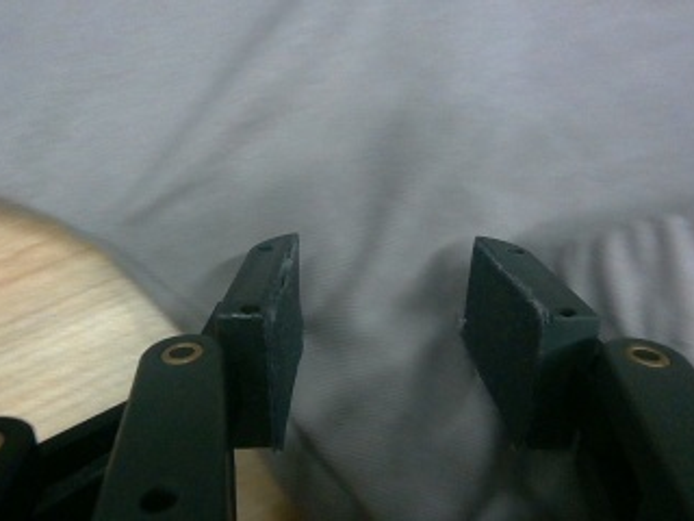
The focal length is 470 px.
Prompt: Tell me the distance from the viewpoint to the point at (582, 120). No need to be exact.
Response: Somewhere near 0.13 metres.

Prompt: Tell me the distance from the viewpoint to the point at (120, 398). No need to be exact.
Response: Somewhere near 0.11 metres.

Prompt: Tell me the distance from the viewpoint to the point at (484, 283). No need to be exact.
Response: Somewhere near 0.09 metres.

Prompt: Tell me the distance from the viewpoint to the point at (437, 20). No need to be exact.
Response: Somewhere near 0.15 metres.

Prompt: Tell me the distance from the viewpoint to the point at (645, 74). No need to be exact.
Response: Somewhere near 0.15 metres.

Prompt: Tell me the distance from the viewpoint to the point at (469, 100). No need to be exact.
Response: Somewhere near 0.13 metres.

